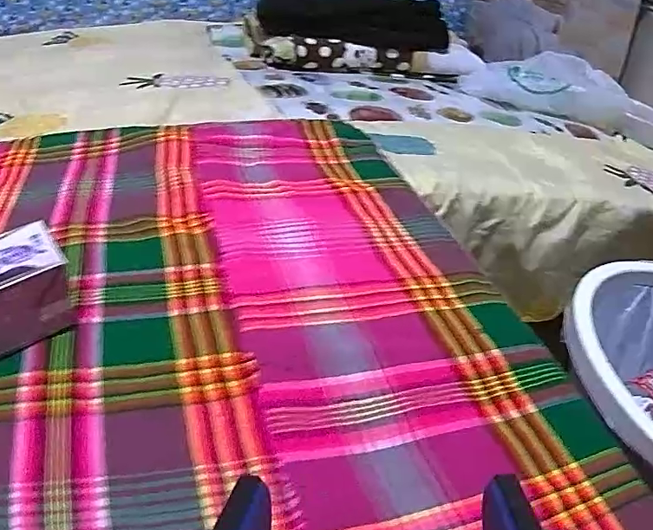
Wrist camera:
Prompt: In terms of distance to the camera, which is greater: the surface at (x=237, y=335) or the surface at (x=571, y=274)?
Response: The surface at (x=571, y=274)

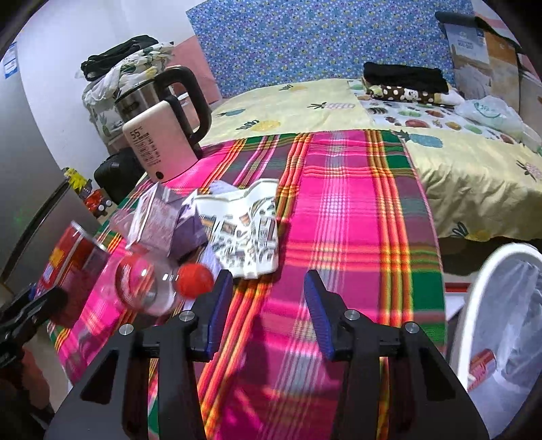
Prompt: In terms of distance to the camera, which is greater: the surface at (x=249, y=204) or the surface at (x=103, y=192)?
Response: The surface at (x=103, y=192)

